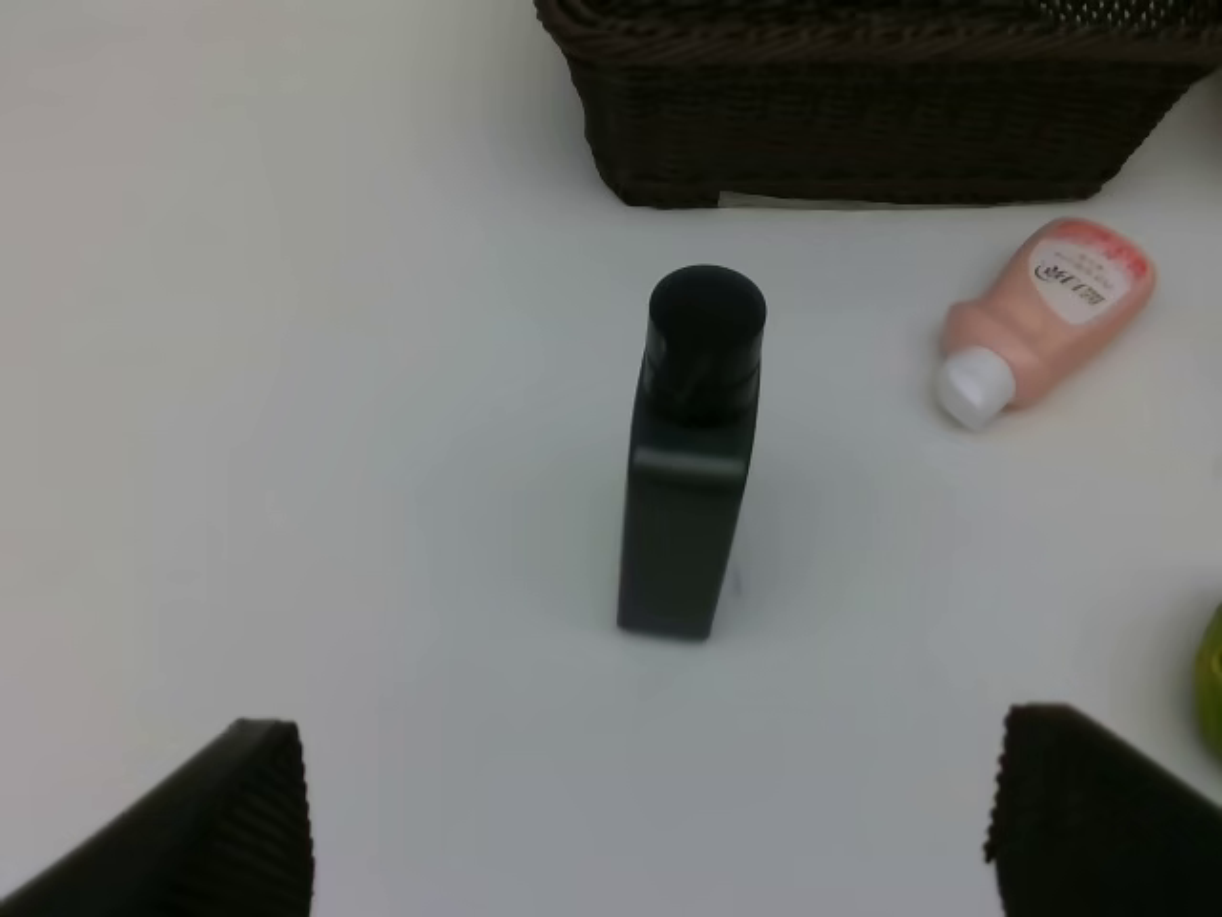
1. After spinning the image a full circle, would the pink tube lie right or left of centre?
Right.
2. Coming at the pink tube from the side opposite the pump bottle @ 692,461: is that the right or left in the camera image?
Right.
